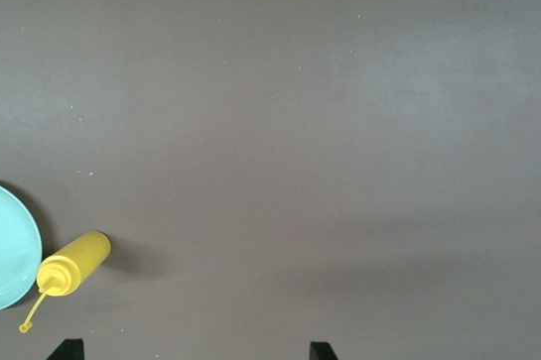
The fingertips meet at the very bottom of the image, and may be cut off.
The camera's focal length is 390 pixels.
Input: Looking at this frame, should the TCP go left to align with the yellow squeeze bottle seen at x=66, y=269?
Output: Yep
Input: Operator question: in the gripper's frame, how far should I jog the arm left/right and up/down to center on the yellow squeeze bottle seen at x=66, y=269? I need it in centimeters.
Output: 16.1 centimeters left, 3.3 centimeters down
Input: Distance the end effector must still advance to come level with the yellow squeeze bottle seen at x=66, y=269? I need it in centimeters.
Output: 25.2 centimeters
